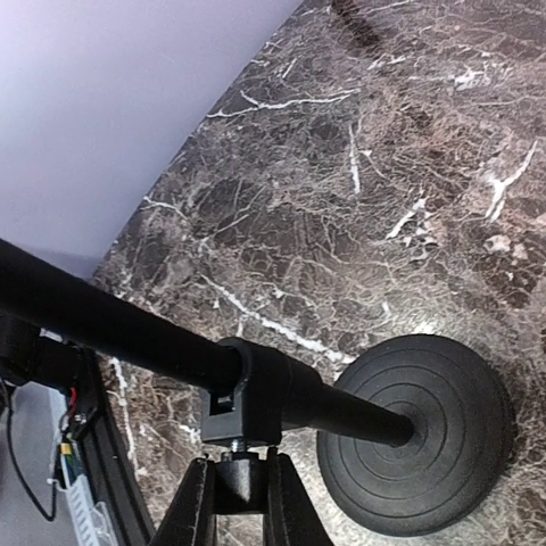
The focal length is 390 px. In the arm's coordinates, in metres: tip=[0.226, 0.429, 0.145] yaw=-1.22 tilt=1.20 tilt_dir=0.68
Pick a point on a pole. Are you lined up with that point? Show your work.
Pole: at (56, 307)
Spot straight below the gripper: (392, 482)
Error right in the image ≈ 0.008 m (as if seen from straight overhead; perspective puts the point's pixel left of the landing spot)
Error up in the image ≈ 0.021 m
Image right, in the arm's axes = (cos(yaw), sin(yaw)) = (cos(-1.22), sin(-1.22)) = (0.344, -0.939)
Image up, in the arm's axes = (-sin(yaw), cos(yaw)) = (0.939, 0.344)
Move = error right * image right + error up * image up = 0.008 * (0.344, -0.939) + 0.021 * (0.939, 0.344) = (0.022, 0.000) m
Goal = tip + move = (0.226, 0.429) + (0.022, 0.000) = (0.248, 0.429) m
Length of the move = sqrt(0.022^2 + 0.000^2) = 0.022 m
Lined up (within 0.02 m)? 0.022 >= 0.02, so no
